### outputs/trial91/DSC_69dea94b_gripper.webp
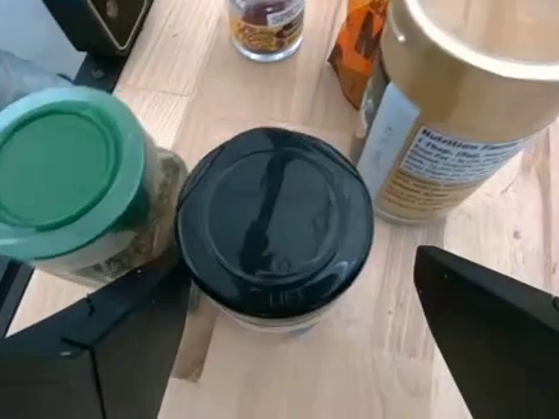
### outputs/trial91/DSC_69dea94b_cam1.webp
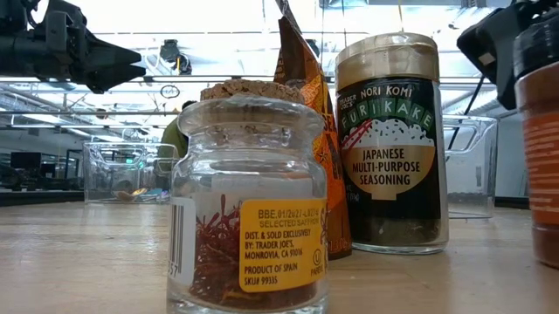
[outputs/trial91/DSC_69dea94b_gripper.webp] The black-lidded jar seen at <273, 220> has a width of 0.043 meters.
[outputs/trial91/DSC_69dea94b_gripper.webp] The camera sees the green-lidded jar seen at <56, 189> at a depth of 0.094 meters.
